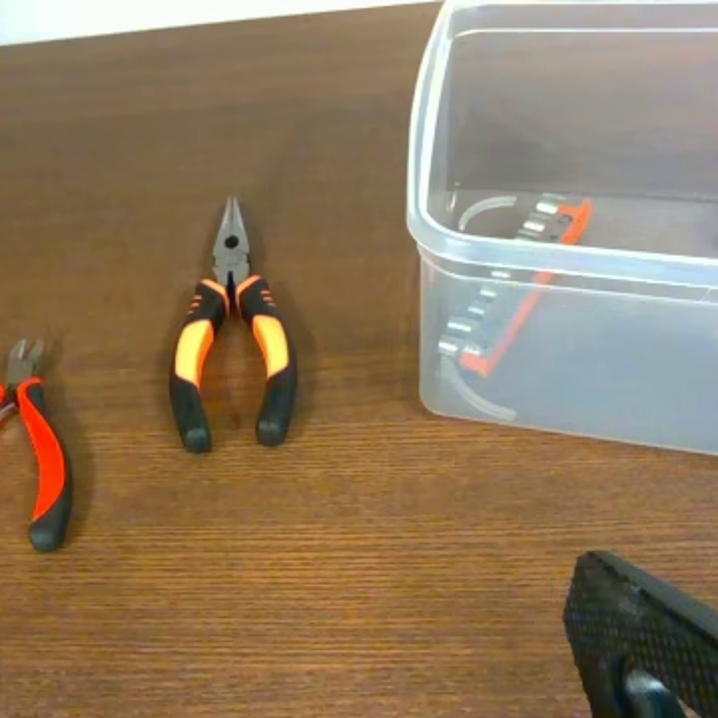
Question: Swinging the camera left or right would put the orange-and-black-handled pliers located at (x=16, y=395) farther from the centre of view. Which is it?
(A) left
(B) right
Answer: B

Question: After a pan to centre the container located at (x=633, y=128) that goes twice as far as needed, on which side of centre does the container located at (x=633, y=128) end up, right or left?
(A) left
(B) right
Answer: A

